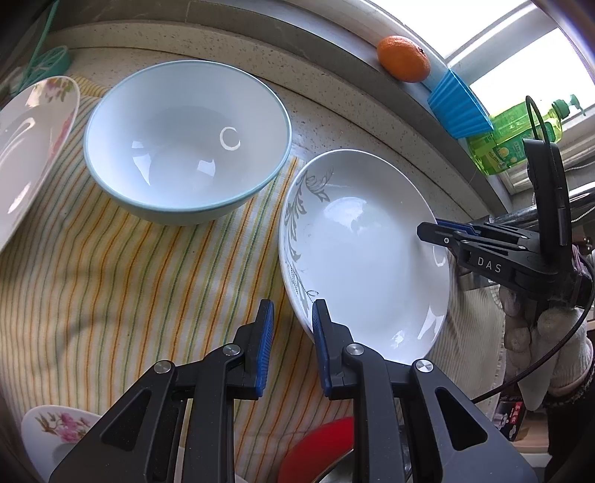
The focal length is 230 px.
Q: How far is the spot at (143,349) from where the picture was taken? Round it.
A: 0.10 metres
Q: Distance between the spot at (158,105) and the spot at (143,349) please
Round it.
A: 0.15 metres
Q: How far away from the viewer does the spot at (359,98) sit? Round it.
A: 0.24 metres
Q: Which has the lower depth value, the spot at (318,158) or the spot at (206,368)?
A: the spot at (206,368)
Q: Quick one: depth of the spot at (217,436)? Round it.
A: 0.04 metres
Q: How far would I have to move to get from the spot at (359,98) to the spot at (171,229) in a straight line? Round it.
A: 0.26 metres
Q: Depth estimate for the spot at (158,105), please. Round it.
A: 0.10 metres
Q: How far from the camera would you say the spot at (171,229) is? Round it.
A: 0.13 metres
